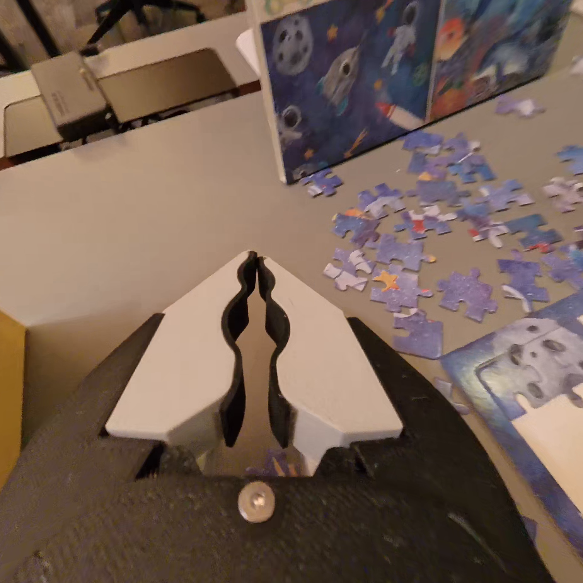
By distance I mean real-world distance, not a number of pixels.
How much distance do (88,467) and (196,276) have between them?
0.186m

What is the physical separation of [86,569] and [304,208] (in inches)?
9.86

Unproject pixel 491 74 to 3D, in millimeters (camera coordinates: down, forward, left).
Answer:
(-202, 308, -183)

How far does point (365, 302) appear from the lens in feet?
0.737

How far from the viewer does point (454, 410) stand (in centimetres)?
7.3

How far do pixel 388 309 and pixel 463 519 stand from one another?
0.173 metres

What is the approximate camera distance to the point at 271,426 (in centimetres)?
18.0

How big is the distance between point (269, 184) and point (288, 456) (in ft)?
0.700

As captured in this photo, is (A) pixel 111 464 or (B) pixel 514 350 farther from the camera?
(B) pixel 514 350

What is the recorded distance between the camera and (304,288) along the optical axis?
0.111m

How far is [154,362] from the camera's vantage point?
0.077 meters

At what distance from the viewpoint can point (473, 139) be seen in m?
0.301

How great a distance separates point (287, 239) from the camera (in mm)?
248

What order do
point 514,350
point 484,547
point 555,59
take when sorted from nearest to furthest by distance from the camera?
point 484,547 → point 514,350 → point 555,59

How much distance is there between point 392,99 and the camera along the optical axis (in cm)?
27.2

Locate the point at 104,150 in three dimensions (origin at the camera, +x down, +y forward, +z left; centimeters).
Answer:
(-14.1, 29.4, 18.8)

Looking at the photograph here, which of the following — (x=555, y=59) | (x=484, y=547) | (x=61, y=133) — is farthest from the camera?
(x=555, y=59)

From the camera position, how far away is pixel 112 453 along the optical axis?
2.26 inches

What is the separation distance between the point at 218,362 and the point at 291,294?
0.124ft

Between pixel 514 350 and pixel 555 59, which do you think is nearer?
pixel 514 350

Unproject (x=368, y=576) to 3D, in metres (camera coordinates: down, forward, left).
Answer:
(0.039, 0.044, -0.010)

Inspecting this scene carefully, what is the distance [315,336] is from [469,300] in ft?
0.582

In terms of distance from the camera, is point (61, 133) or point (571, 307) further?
point (61, 133)
